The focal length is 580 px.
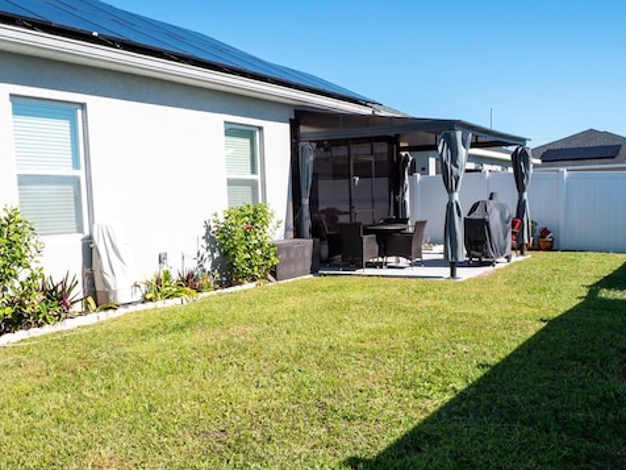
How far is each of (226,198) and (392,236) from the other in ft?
11.2

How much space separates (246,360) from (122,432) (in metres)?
1.60

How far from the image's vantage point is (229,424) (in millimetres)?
3659

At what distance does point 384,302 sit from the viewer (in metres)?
7.60

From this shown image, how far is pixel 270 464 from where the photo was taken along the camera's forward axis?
311 cm

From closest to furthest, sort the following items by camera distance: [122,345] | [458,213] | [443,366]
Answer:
[443,366] → [122,345] → [458,213]

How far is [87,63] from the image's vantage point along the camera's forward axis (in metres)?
7.37

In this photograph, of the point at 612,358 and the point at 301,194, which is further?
the point at 301,194

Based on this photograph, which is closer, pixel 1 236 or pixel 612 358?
pixel 612 358

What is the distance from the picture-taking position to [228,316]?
6.89 metres

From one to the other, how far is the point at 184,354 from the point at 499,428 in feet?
9.67

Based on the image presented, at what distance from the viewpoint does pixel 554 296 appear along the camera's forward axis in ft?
24.8

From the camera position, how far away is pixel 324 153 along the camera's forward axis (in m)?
12.9

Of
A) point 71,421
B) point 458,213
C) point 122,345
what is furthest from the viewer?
point 458,213

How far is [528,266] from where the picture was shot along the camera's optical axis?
1090 cm

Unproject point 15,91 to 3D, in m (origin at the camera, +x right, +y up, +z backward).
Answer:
(-3.39, 1.63, -6.70)

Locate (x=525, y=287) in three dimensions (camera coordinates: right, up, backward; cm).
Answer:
(309, -77, -837)

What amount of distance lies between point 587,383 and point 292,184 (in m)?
7.63

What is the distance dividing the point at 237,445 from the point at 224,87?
22.5 feet

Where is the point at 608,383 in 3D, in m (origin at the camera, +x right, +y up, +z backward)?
(2.14, -1.08, -4.14)

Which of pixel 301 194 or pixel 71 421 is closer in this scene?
pixel 71 421

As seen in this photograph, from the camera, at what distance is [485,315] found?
6545 mm

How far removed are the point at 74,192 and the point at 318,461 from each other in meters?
5.59
